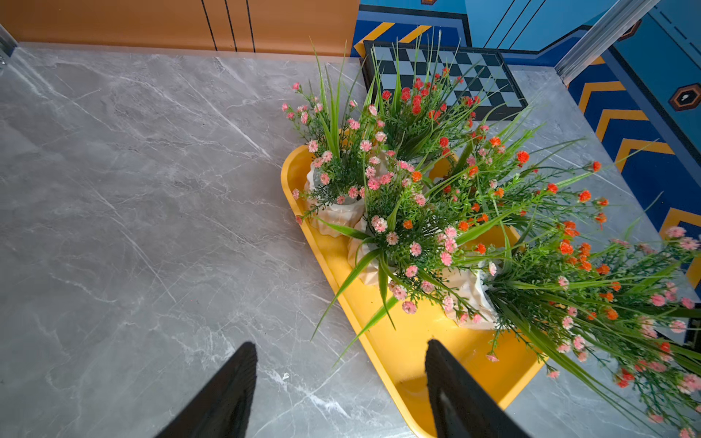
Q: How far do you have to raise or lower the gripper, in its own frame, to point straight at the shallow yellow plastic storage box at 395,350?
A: down by 19.9 centimetres
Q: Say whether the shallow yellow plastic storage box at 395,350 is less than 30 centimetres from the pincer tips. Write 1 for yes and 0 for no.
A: 1
